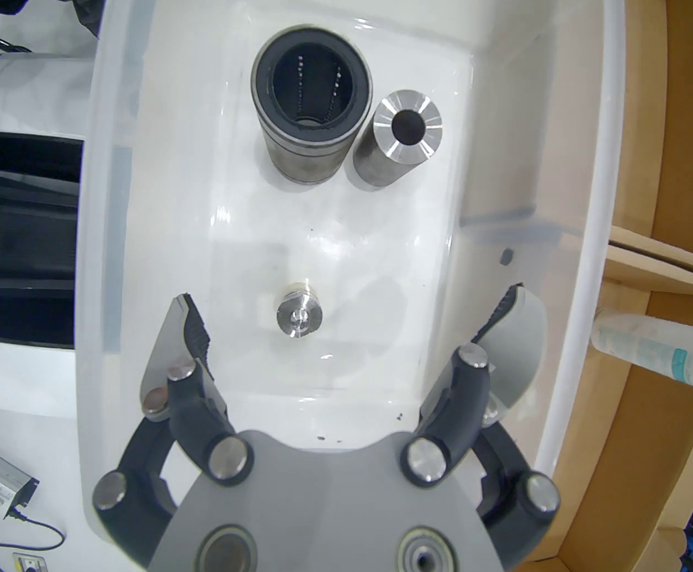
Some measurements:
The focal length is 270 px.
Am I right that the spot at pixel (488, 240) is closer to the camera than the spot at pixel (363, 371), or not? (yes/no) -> Yes
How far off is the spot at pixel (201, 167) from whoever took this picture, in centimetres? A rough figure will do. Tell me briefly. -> The distance between the lens and the spot at pixel (201, 167) is 16cm.
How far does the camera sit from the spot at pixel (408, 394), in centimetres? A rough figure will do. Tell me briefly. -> The range from the camera to the spot at pixel (408, 394) is 22cm.
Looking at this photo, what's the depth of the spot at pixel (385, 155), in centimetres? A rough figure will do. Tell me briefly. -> Measured from the camera, the spot at pixel (385, 155) is 13cm away.
